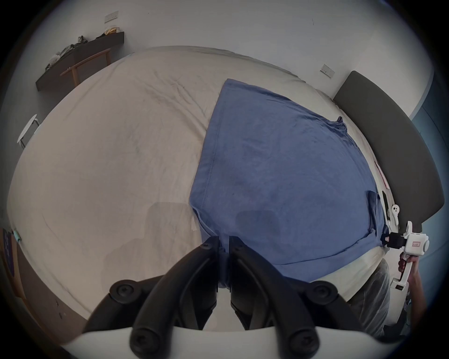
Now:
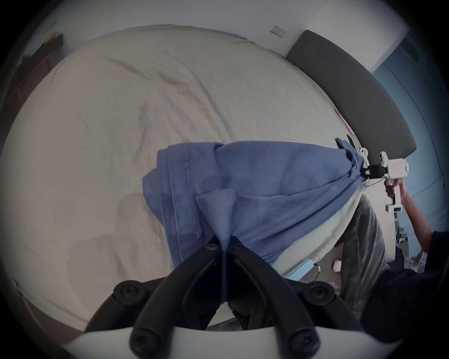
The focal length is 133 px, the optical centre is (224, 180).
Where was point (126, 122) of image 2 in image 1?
[178, 158]
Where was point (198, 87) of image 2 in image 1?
[250, 132]
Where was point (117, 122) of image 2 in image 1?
[168, 156]
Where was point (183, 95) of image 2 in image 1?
[235, 140]
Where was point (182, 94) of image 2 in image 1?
[235, 139]
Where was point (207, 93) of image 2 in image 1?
[258, 142]
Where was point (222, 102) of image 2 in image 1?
[271, 154]
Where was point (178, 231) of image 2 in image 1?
hidden
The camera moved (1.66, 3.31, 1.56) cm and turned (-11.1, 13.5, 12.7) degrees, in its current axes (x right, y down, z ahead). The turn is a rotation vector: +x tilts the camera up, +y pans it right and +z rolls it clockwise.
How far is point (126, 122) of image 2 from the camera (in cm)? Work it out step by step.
Match in image 1: (178, 158)
Lens distortion: too large to triangulate
Estimated depth ≈ 12.9 cm
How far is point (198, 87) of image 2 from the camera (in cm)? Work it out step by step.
Match in image 1: (250, 132)
Lens distortion: too large to triangulate
Estimated depth ≈ 19.6 cm
